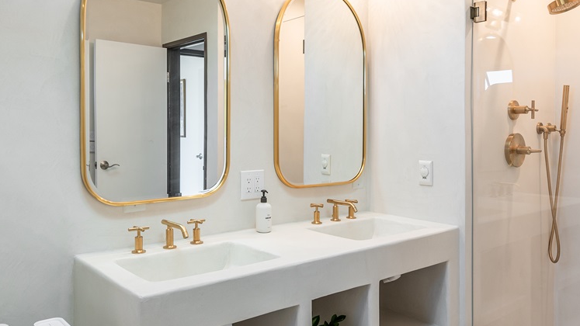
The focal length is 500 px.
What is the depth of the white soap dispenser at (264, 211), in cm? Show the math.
Edges: (263, 189), (263, 233)
Real size ≈ 18.1 cm
Size in pixels = 233 − 189 = 44 px
Distance = focal length × real size ÷ size in pixels = 500 × 18.1 ÷ 44 = 205.7 cm
